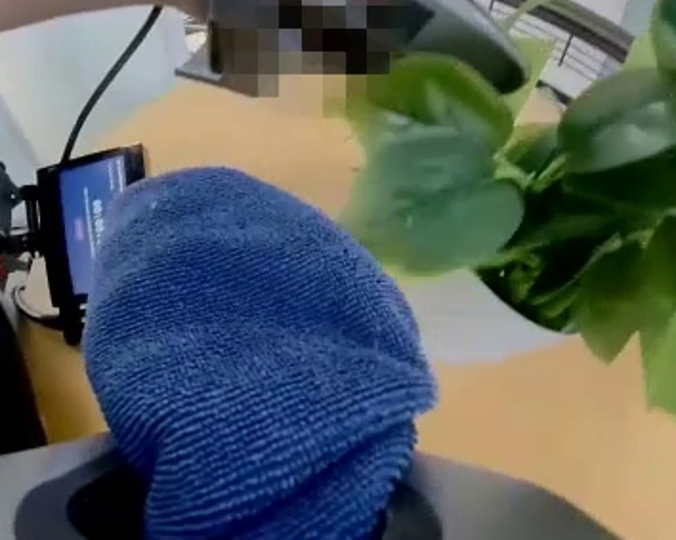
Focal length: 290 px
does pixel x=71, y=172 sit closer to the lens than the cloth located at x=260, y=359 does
no
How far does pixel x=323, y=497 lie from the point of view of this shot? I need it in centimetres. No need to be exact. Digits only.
6
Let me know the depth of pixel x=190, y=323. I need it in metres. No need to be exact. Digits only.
0.06
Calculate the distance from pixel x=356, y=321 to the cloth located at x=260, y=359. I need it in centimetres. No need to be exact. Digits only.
3
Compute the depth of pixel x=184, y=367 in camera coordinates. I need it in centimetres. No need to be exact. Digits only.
6
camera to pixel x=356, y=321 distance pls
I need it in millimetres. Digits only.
80
